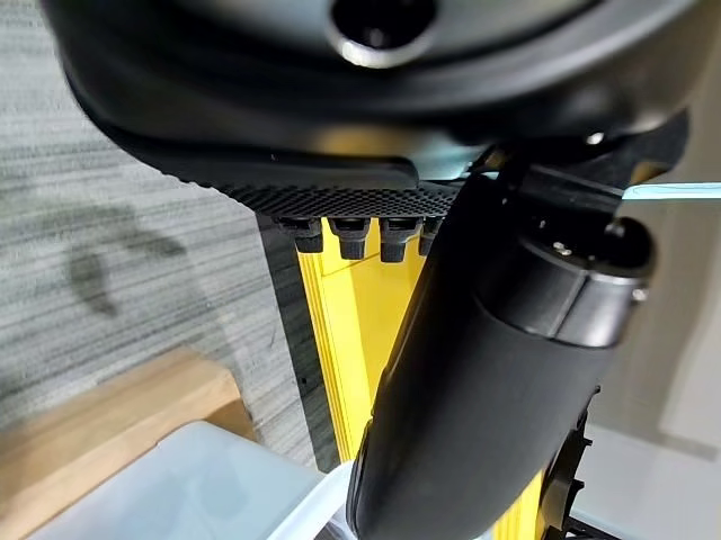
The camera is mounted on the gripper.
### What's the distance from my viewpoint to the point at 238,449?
17.2 inches.

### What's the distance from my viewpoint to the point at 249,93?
1.9 inches.

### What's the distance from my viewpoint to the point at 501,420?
2.9 inches.

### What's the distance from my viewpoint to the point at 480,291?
2.6 inches.

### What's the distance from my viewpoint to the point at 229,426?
22.8 inches.

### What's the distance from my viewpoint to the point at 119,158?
22.1 inches.

